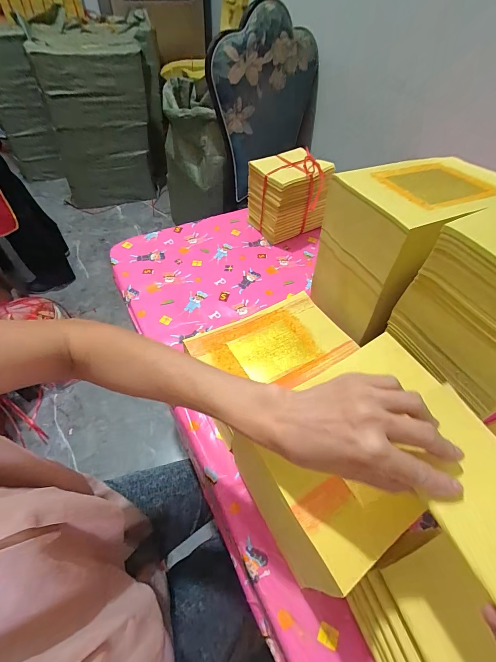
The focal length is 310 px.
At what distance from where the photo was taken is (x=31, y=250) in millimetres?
1554

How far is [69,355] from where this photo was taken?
0.29 m

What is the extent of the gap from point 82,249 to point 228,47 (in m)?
1.32

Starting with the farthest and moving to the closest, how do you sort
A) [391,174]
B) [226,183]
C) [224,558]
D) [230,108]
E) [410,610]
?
[226,183] → [230,108] → [224,558] → [391,174] → [410,610]

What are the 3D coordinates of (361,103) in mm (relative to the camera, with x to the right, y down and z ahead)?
(513, -1023, 1386)

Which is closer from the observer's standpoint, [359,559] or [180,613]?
[359,559]

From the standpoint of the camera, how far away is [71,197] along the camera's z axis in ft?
6.71

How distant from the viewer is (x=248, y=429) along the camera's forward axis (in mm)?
251

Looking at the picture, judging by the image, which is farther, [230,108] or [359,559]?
[230,108]

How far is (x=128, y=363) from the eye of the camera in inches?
11.45

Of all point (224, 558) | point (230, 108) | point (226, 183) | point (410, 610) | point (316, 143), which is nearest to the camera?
point (410, 610)

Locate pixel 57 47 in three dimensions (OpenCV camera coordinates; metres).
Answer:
(-0.958, -1.425, 1.550)

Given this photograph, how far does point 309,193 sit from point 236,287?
0.27 m

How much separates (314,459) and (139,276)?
54.7 centimetres

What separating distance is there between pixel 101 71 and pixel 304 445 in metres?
2.04

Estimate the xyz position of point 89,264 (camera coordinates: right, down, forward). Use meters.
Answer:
(-0.884, -0.372, 1.721)

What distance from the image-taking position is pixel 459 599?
34.3 cm

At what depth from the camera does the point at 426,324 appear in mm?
388

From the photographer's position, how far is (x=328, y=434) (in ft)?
0.71

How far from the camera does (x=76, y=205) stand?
2.10 m

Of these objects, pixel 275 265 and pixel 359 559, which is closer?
pixel 359 559

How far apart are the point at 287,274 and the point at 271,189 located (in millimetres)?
185

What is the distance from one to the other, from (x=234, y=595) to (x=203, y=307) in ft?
1.66
